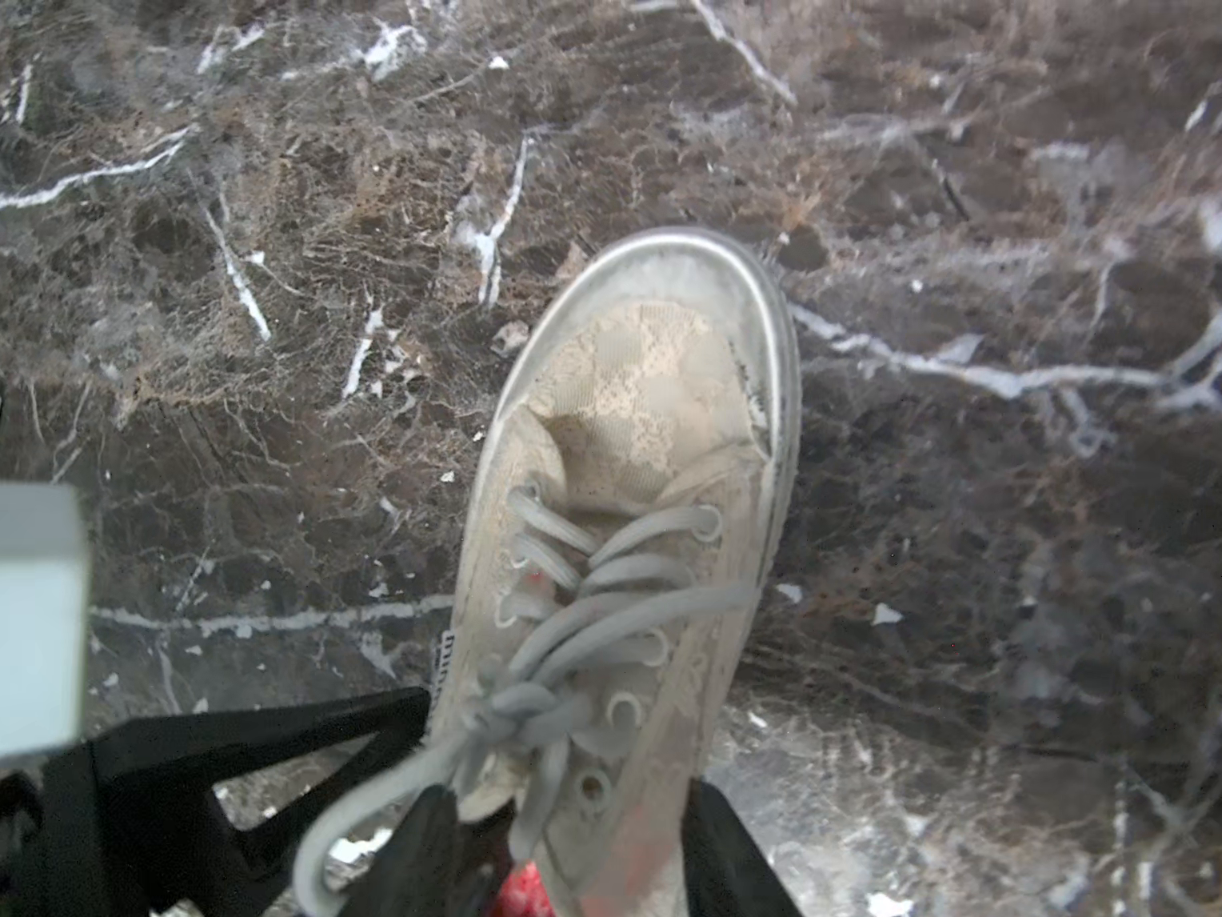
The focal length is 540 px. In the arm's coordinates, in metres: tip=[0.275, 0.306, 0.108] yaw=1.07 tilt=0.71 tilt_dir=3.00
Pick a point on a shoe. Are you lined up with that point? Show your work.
Shoe: at (639, 451)
Going straight down, the gripper lands at: (595, 769)
Error right in the picture ≈ 0.006 m
Error up in the picture ≈ 0.070 m
Picture right, in the arm's axes = (cos(yaw), sin(yaw)) = (cos(1.07), sin(1.07)) = (0.480, 0.877)
Picture up, in the arm's axes = (-sin(yaw), cos(yaw)) = (-0.877, 0.480)
Move = error right * picture right + error up * picture up = 0.006 * (0.480, 0.877) + 0.070 * (-0.877, 0.480) = (-0.059, 0.039) m
Goal = tip + move = (0.275, 0.306) + (-0.059, 0.039) = (0.216, 0.345) m
Distance to move = sqrt((-0.059)^2 + 0.039^2) = 0.071 m
Lined up (within 0.02 m)? 0.071 >= 0.02, so no
